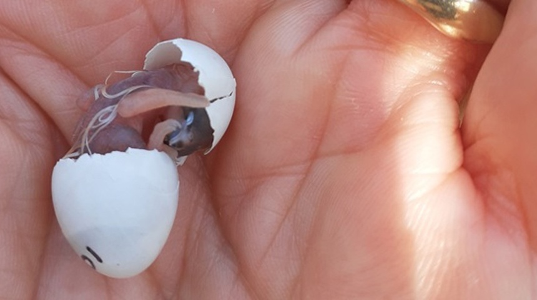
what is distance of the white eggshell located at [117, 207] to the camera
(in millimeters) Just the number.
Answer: 131
